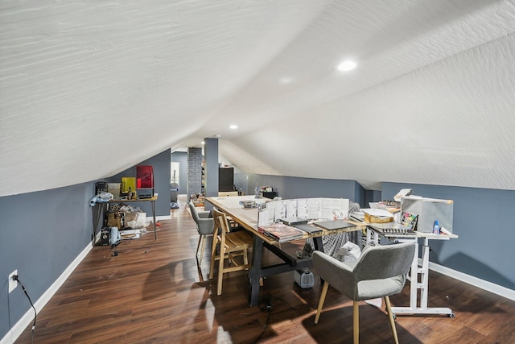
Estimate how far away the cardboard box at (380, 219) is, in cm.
208.0
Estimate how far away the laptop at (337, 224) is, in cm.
205.9
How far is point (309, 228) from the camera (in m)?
1.978
